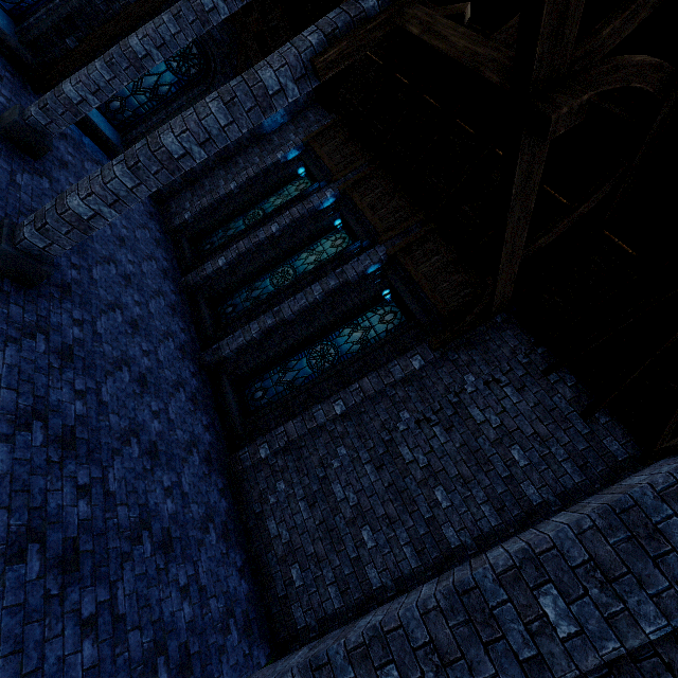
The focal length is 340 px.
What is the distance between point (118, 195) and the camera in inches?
196

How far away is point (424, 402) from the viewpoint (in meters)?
6.92

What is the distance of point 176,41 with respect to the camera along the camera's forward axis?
6906 millimetres

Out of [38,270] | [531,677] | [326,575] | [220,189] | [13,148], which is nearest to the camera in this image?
[531,677]

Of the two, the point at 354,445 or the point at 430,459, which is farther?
the point at 354,445

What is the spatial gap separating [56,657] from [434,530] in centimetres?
520

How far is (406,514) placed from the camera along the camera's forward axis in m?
6.21

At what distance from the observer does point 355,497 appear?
21.7ft

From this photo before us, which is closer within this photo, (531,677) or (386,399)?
(531,677)

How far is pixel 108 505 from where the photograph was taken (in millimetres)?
4672

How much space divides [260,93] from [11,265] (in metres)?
4.42

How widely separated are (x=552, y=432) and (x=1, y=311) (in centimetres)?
887

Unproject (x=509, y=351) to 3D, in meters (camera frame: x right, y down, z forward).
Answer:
(3.41, 0.24, 6.80)

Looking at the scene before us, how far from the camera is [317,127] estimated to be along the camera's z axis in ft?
38.2

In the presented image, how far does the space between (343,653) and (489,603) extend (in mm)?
1369

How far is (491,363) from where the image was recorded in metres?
6.81

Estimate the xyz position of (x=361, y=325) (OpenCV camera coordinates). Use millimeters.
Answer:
(577, -335, 8586)

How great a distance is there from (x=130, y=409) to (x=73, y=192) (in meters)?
3.55

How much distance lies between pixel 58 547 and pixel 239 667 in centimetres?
339

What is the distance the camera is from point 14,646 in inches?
123

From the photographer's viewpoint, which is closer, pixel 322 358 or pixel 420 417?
pixel 420 417

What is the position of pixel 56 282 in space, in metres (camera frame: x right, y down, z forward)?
(-5.03, -1.01, 6.04)

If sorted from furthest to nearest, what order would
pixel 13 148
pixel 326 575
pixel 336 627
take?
pixel 13 148 → pixel 326 575 → pixel 336 627
